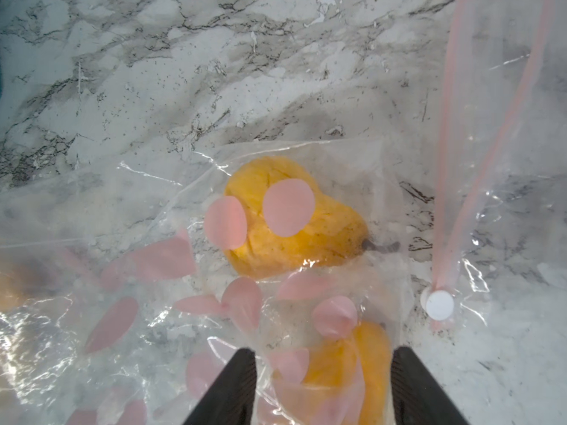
[INFO] camera range to point (x=339, y=147) (centimetres): 19.7
[INFO] depth of point (x=355, y=163) (centimetres): 19.2
[INFO] farther from lens, point (x=370, y=63) or point (x=80, y=36): point (x=80, y=36)
[INFO] straight-line distance point (x=80, y=36) to point (x=522, y=195) (centimetres): 39.0
[INFO] point (x=170, y=4) depth (from camera) (centimetres): 25.4
[INFO] viewer distance to point (x=416, y=240) (centimetres): 17.7
